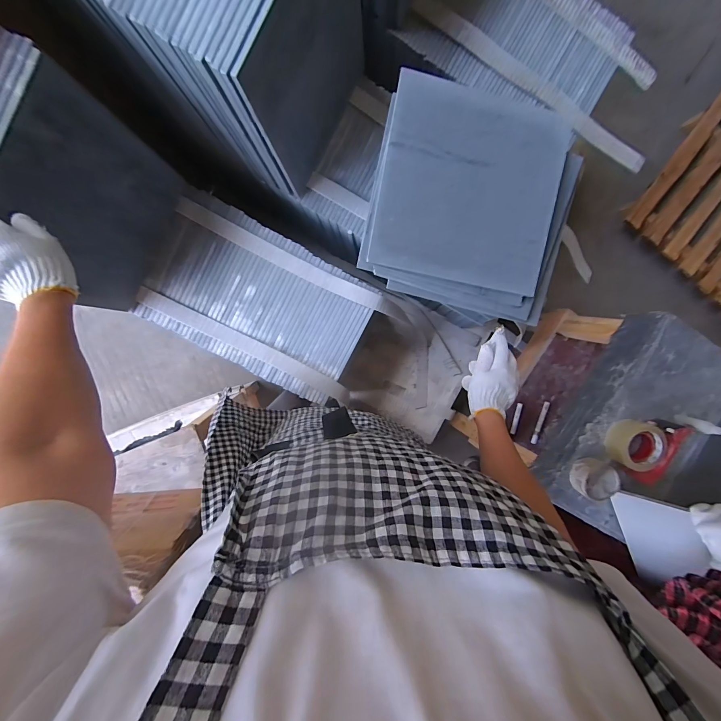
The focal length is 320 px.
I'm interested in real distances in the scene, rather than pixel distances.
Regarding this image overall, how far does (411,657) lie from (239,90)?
0.591m

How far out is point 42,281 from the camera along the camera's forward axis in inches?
14.53

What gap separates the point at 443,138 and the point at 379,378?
0.695m

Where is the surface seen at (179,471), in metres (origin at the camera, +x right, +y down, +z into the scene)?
(-0.316, 0.194, 0.555)

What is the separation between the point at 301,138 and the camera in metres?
0.607

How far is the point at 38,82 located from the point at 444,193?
0.560m

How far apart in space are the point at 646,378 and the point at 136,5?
3.568ft

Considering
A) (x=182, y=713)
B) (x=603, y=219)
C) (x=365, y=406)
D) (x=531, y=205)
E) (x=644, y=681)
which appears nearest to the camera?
(x=182, y=713)

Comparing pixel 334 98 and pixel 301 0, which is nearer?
pixel 301 0

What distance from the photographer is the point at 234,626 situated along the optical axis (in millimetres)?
140

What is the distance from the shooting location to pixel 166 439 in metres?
0.549

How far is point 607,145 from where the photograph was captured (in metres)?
0.767

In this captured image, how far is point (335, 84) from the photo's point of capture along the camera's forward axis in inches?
24.53

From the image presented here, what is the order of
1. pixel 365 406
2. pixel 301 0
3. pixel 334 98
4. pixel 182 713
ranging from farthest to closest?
pixel 365 406, pixel 334 98, pixel 301 0, pixel 182 713

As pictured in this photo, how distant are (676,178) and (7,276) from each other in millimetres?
1997

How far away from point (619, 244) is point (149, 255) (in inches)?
65.93

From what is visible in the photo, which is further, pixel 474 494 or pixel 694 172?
pixel 694 172

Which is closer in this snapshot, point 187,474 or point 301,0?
point 301,0

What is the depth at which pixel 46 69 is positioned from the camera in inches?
15.10

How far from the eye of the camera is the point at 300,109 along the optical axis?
1.840ft

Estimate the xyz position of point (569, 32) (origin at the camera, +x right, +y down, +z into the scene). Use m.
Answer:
(0.487, -0.764, 0.739)

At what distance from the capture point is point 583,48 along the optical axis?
29.35 inches

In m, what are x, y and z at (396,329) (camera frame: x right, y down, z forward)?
(0.122, -0.104, 1.058)
